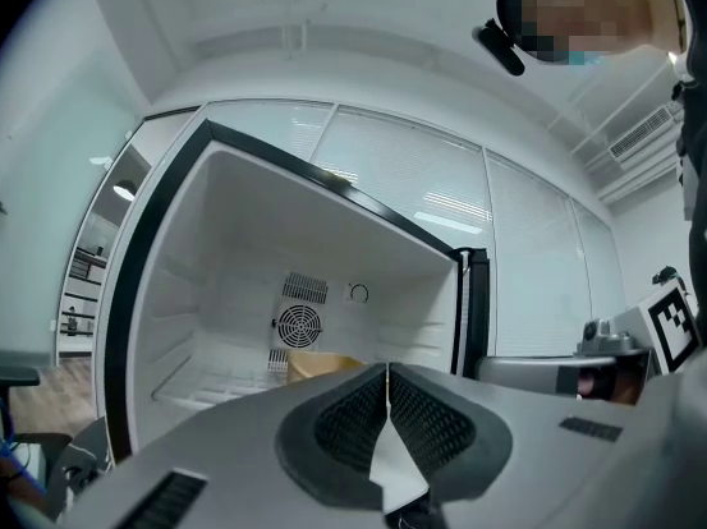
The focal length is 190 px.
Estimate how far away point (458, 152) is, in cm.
114.8
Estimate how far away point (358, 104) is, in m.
1.073
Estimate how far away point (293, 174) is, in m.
0.171
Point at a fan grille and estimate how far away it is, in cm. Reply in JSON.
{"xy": [297, 326], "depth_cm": 33.5}
